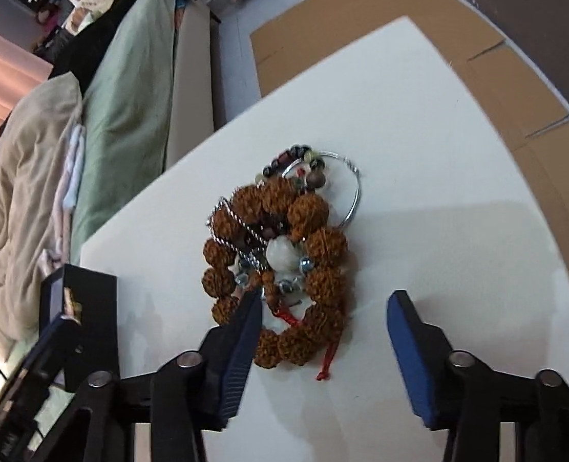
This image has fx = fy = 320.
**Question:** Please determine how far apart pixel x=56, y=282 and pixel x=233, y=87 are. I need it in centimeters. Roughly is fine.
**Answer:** 95 centimeters.

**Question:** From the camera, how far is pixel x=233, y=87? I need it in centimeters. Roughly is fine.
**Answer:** 104 centimeters.

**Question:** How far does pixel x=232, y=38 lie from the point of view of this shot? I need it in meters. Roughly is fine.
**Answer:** 1.17 meters.

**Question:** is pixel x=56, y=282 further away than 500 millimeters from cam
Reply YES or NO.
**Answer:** NO.

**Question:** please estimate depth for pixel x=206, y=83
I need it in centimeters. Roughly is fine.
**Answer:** 92 centimeters.

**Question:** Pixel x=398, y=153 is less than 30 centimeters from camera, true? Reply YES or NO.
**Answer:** YES.

